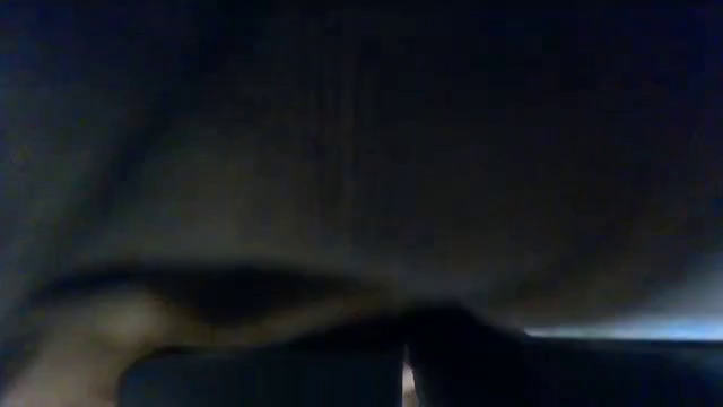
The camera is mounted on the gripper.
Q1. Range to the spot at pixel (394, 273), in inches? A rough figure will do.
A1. 3 inches

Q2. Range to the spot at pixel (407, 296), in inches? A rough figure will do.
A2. 3 inches

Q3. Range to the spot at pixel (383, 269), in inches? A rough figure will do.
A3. 3 inches

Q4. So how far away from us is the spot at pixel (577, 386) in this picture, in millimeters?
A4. 35 millimeters

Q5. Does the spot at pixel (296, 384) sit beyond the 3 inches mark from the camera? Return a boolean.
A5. False

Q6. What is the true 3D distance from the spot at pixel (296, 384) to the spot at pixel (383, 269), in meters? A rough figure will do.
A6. 0.05 meters

